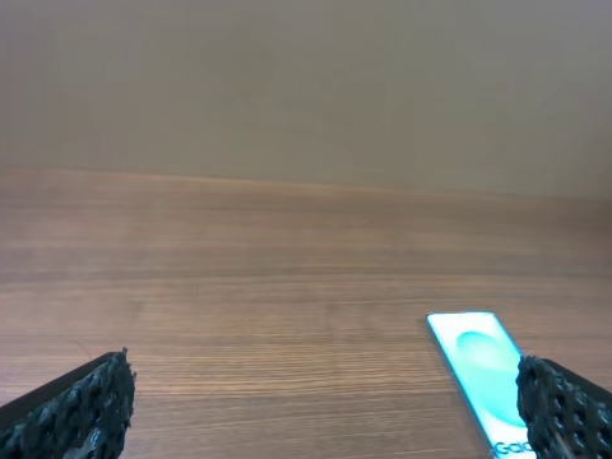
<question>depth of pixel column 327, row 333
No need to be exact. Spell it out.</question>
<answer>Thirty-six centimetres.</answer>
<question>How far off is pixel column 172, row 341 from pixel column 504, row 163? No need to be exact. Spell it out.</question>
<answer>Fifty-seven centimetres.</answer>
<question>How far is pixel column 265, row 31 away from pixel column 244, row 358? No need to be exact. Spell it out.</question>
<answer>Forty centimetres.</answer>
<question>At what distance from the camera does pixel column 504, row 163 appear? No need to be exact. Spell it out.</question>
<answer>Sixty-five centimetres.</answer>
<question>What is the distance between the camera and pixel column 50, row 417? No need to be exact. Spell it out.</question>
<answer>Seven centimetres.</answer>
